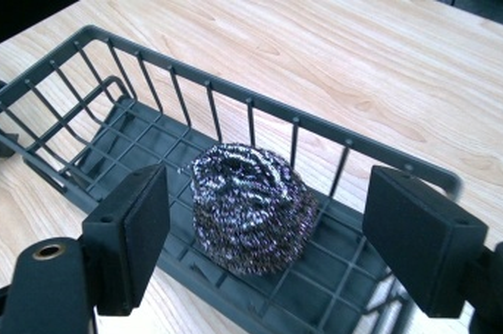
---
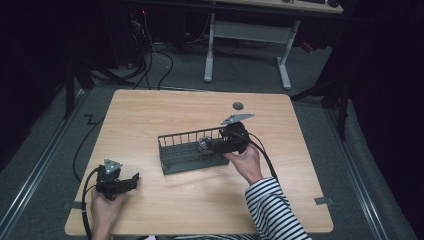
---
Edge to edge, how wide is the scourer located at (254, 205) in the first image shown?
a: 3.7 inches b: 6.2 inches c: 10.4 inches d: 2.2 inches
d: 2.2 inches
